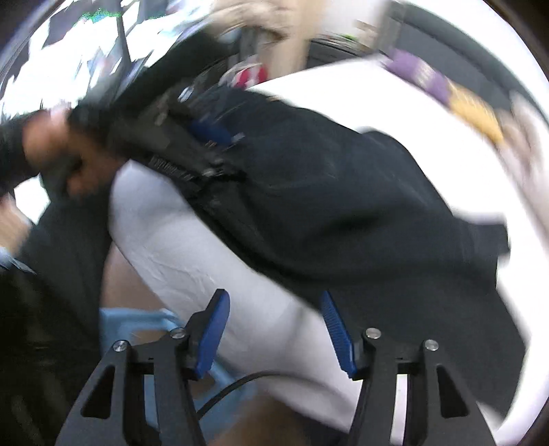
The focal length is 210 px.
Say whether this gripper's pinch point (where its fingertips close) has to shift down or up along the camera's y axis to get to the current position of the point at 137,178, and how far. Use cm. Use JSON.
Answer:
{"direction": "up", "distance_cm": 10.1}

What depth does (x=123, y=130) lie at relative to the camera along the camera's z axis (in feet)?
0.383

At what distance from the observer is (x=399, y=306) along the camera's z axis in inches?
5.98

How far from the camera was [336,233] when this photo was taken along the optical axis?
17.2 cm

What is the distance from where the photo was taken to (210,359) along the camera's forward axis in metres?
0.077

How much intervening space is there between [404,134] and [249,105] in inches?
11.63

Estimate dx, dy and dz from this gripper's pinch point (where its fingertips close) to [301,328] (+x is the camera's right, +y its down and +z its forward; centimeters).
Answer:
(1.9, 3.0, 1.9)

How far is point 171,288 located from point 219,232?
0.062m

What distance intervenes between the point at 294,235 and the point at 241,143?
0.121m

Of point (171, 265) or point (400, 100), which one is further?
point (400, 100)

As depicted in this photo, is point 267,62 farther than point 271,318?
Yes

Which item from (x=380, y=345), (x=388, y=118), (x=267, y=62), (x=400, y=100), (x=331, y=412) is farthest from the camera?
(x=267, y=62)

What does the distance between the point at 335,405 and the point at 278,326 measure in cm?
8.3

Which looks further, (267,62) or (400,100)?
(267,62)

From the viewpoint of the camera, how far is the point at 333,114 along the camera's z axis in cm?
30.7

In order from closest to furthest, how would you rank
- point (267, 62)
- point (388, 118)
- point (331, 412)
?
point (331, 412) < point (388, 118) < point (267, 62)

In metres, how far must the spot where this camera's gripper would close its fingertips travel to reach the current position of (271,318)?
0.031

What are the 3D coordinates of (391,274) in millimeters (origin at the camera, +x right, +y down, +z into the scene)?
(100, 30, 162)

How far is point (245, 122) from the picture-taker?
227mm

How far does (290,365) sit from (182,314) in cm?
9.2

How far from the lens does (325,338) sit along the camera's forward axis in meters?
0.145

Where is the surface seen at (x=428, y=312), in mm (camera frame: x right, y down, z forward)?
(140, 66, 149)

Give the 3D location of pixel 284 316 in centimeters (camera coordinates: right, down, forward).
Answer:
(0.7, 5.7, 15.2)

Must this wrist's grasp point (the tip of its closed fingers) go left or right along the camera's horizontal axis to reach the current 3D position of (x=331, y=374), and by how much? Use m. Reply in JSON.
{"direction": "right", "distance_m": 0.041}

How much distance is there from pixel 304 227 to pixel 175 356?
134 mm

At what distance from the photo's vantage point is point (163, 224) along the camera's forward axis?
0.562 feet

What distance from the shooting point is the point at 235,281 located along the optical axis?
15.9 cm
